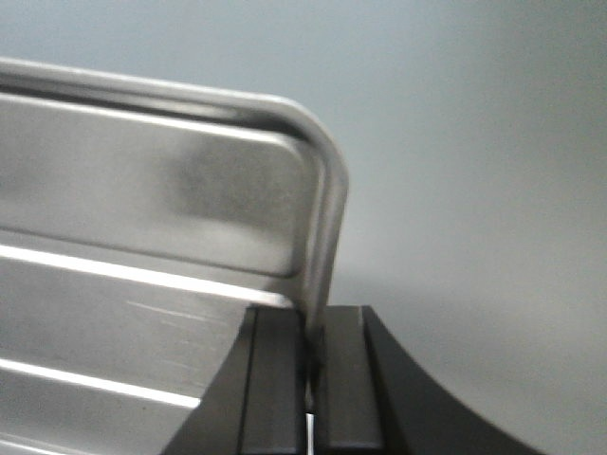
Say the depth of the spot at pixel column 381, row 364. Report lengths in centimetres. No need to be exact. It's 9 centimetres away.
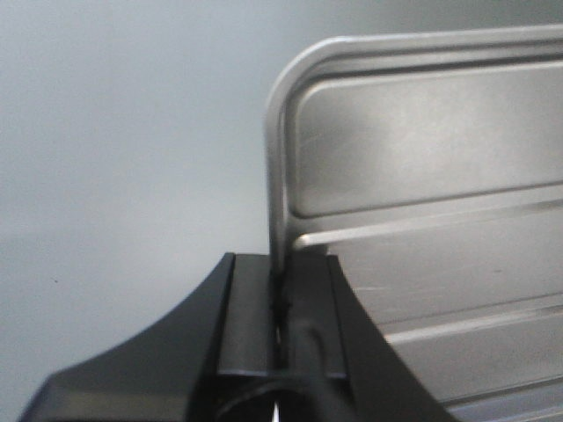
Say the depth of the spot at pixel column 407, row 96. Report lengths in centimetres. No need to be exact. It's 12 centimetres away.
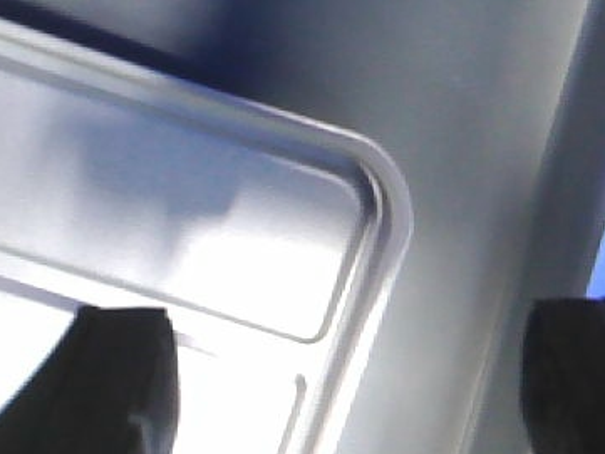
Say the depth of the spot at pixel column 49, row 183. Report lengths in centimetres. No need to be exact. It's 16 centimetres away.
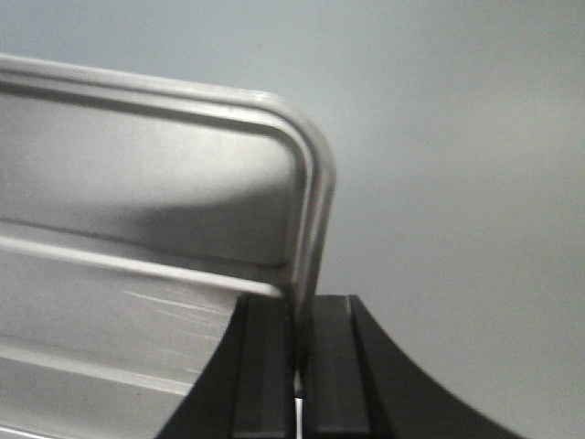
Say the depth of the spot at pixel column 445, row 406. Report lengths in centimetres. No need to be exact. It's 7 centimetres away.
